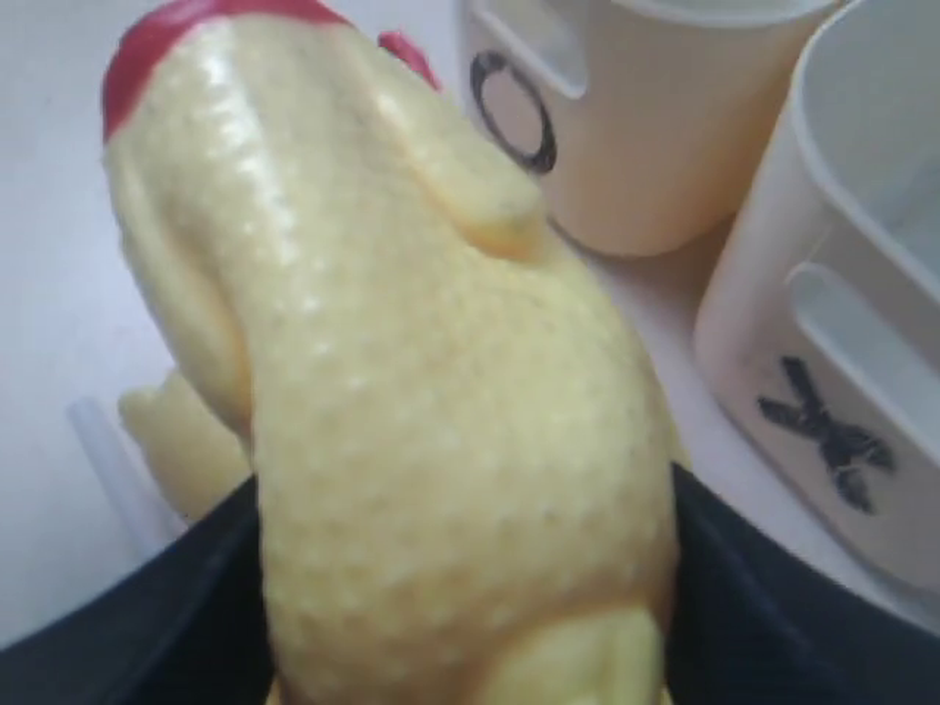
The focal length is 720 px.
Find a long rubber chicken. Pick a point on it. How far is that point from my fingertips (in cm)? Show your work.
Where the fingertips would meet: pixel (464, 514), depth ≈ 12.0 cm
Long rubber chicken: pixel (442, 403), depth ≈ 8.6 cm
Ahead = object depth − fingertip depth = 8.6 − 12.0 = -3.4 cm
Right of the fingertips ≈ -0.2 cm
Down from the fingertips ≈ -2.2 cm
Total distance = √(ahead² + right² + down²) = √((-3.4)² + (-0.2)² + (-2.2)²) = 4.1 cm
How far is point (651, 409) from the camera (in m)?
0.098
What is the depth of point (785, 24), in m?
0.225
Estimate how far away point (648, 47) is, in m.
0.232
